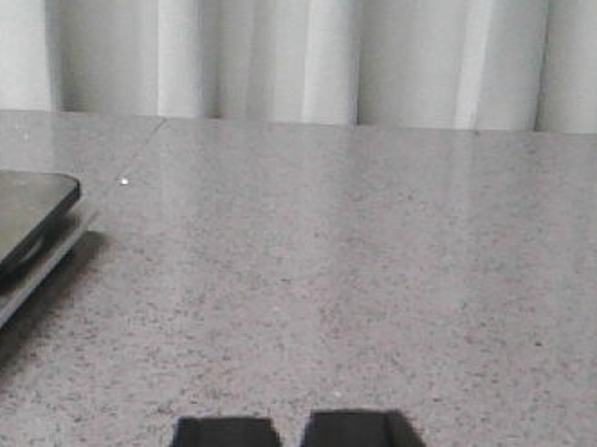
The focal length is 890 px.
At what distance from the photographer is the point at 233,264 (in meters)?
0.466

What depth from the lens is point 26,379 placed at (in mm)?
343

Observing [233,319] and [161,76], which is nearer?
[233,319]

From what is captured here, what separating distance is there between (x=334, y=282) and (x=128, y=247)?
11.7 cm

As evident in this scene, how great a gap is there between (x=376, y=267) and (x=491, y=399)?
0.134m

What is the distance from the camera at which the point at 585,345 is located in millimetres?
394

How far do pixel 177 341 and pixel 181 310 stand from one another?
0.031 metres

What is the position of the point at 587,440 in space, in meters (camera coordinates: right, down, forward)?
(0.103, 0.078, 0.322)

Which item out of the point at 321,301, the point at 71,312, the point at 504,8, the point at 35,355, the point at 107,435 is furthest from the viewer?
the point at 504,8

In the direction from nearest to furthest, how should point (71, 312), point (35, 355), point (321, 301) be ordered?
1. point (35, 355)
2. point (71, 312)
3. point (321, 301)

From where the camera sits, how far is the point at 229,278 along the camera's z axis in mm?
448

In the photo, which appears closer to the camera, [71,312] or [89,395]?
[89,395]

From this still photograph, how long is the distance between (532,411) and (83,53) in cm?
58.1

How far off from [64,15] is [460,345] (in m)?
0.534

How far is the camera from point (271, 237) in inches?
19.95

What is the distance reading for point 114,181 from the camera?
59.7 cm

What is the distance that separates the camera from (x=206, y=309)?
41.2 cm

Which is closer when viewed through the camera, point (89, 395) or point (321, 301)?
point (89, 395)

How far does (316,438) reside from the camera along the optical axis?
4.00 inches

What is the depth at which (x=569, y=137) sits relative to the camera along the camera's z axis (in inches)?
30.08

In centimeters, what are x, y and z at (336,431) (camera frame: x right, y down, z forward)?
(0.4, 2.4, 10.3)

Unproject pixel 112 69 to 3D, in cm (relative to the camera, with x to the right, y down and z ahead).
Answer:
(-16.8, -13.9, 80.1)

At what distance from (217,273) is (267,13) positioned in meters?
0.383
